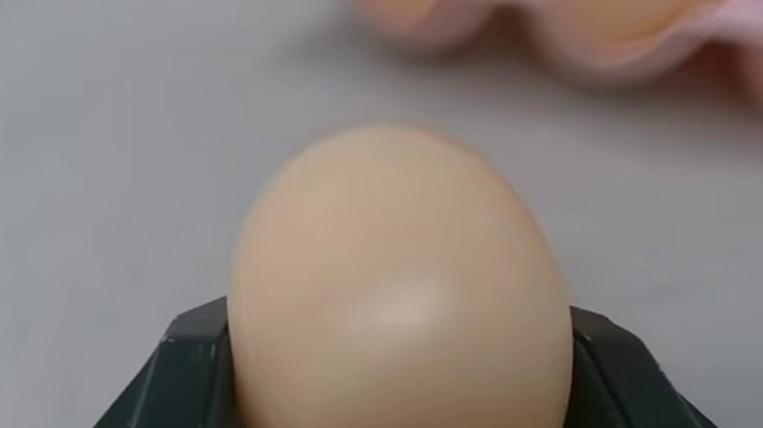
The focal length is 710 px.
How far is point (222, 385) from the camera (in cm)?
7.4
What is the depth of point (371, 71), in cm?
15.2
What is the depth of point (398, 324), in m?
0.069
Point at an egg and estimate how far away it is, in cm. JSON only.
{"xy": [403, 333], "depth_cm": 6.9}
